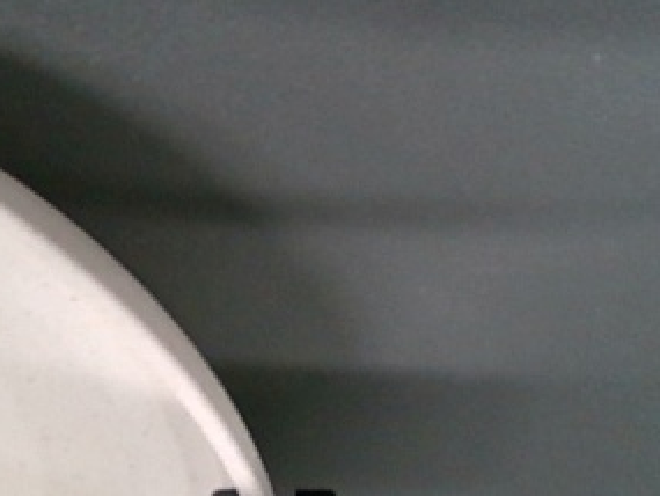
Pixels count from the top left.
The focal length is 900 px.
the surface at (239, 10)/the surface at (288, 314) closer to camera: surface at (239, 10)
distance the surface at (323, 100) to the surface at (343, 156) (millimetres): 10
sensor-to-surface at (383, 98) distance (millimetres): 128
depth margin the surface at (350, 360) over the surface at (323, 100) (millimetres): 30
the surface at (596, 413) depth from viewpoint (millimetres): 163
